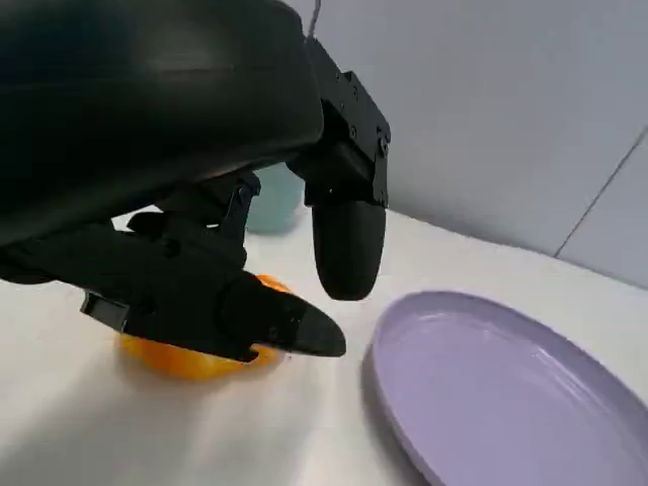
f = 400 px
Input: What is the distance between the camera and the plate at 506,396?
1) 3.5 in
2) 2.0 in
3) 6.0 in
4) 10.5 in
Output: 4
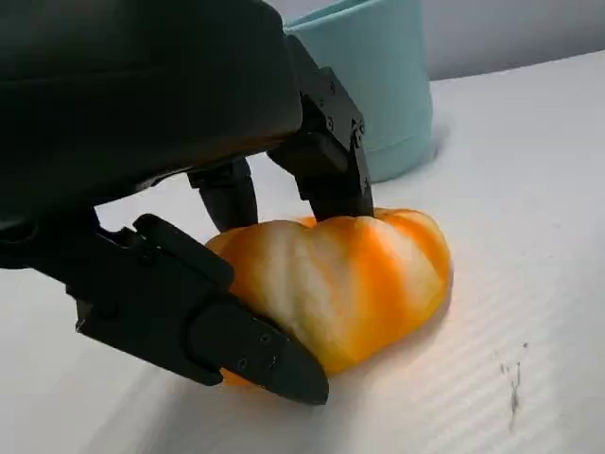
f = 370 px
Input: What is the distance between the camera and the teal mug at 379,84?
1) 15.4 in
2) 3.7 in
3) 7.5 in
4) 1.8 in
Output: 3
